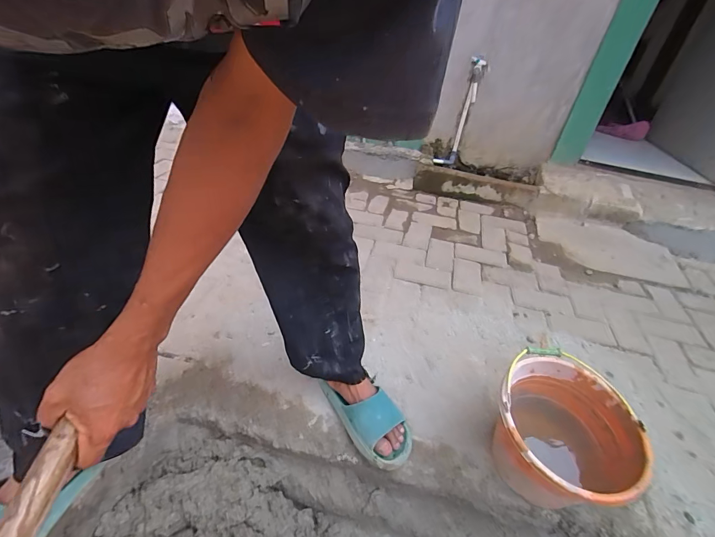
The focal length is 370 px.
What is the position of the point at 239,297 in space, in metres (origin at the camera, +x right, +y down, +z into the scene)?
(-0.379, 0.093, 1.186)

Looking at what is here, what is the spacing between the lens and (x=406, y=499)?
0.85 metres

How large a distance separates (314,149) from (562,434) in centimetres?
86.2

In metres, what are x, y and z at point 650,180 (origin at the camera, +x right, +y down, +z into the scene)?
(1.461, -0.437, 1.848)

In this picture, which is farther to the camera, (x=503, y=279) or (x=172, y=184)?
(x=503, y=279)

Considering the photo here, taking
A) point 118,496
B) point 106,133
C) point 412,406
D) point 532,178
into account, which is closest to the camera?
point 106,133

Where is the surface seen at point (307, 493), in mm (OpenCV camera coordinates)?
(-114, 509, 837)

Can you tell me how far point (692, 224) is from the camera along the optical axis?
1.74m

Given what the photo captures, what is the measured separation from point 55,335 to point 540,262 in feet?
5.07

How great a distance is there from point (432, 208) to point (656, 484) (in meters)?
1.35

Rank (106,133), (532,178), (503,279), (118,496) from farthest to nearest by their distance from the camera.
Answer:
1. (532,178)
2. (503,279)
3. (118,496)
4. (106,133)

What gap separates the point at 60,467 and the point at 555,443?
3.140 ft

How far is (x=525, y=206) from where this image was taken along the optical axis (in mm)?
1890

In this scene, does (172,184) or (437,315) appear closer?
(172,184)

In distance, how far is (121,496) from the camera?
2.427 feet

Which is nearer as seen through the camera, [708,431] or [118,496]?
[118,496]

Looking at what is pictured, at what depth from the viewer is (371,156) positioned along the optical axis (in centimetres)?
220.5

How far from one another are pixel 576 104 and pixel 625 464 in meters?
1.77

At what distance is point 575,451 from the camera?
0.85 meters

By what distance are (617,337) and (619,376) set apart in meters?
0.19

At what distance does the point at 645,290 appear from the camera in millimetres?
1491

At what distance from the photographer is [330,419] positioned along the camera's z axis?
88.8 centimetres

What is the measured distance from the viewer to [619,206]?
1823 millimetres
